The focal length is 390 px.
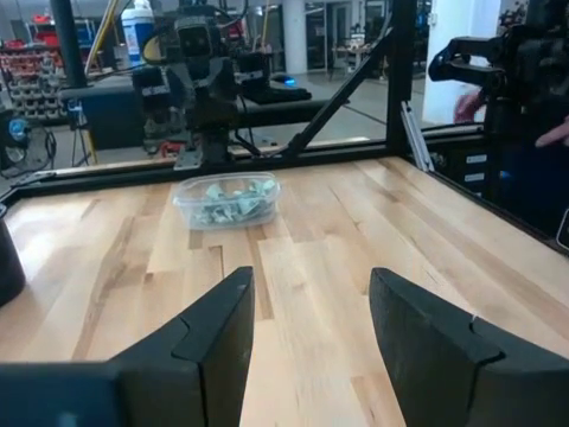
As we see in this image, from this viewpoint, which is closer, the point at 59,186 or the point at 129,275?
the point at 129,275

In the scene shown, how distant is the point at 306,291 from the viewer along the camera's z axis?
0.386 m

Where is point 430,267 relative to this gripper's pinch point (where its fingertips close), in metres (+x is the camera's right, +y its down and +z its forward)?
(0.146, 0.037, 0.296)

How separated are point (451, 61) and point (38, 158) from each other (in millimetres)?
3815

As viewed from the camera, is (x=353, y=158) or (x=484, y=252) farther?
(x=353, y=158)

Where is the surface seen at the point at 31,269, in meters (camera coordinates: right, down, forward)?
(-0.307, 0.068, 0.457)

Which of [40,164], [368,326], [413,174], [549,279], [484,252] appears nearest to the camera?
[368,326]

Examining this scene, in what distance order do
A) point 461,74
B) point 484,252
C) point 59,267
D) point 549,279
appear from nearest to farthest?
1. point 549,279
2. point 484,252
3. point 59,267
4. point 461,74

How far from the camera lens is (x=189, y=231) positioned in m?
0.520

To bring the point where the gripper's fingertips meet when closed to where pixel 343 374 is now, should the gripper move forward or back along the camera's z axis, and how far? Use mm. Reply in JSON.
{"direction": "forward", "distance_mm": 179}

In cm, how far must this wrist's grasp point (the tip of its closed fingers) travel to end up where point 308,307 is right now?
26.3

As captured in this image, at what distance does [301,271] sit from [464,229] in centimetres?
21.1

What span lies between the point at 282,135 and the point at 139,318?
0.826m

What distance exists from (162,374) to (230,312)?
3.2 centimetres

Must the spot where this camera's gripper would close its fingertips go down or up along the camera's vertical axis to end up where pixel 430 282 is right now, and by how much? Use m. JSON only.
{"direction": "down", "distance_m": 0.049}

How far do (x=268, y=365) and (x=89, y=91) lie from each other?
0.943 meters

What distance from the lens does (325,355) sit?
308mm

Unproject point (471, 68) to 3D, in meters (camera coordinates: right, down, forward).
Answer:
(0.397, -0.309, 0.820)

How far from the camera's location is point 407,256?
0.428 m

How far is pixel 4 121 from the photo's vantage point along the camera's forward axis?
345.9 cm

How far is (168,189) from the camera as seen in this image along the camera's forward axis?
65.4 cm

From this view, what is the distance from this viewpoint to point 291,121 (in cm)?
110.8

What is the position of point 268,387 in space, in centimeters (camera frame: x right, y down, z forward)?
(-1.2, 13.0, 28.5)

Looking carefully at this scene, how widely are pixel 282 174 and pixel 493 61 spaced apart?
49.2 centimetres

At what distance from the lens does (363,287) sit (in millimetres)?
388

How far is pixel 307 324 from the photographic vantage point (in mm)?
343
